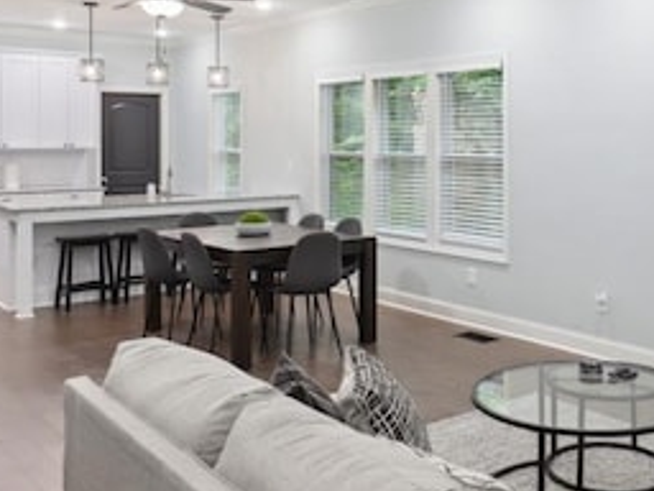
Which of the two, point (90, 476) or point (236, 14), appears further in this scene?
point (236, 14)

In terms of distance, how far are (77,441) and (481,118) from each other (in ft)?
14.7

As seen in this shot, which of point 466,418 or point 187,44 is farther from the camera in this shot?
point 187,44

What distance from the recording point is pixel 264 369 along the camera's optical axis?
5.50 meters

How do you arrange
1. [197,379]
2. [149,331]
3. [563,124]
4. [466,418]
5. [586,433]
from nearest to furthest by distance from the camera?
1. [197,379]
2. [586,433]
3. [466,418]
4. [563,124]
5. [149,331]

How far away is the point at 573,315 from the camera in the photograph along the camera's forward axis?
18.1 feet

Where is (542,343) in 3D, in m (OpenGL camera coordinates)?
(1.50, -0.68, -5.72)

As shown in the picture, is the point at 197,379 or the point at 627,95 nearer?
the point at 197,379

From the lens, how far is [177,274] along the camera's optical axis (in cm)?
624

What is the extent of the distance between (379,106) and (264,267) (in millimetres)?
2063

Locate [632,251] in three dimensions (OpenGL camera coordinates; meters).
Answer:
(1.92, -0.05, -5.03)

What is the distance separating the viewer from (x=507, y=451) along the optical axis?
3895 millimetres

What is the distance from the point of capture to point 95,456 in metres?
2.24

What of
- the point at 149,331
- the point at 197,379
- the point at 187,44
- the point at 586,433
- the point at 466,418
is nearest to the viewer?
the point at 197,379

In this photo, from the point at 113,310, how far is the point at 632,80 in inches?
182

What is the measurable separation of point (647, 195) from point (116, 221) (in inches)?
186

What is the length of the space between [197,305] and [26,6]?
3608 millimetres

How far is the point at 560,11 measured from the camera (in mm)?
5315

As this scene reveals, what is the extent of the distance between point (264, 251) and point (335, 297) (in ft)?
6.78

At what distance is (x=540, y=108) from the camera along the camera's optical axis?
5569 millimetres

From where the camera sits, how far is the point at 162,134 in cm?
1067

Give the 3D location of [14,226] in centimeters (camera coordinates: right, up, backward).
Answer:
(-243, 20, -719)

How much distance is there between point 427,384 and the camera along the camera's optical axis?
499 centimetres
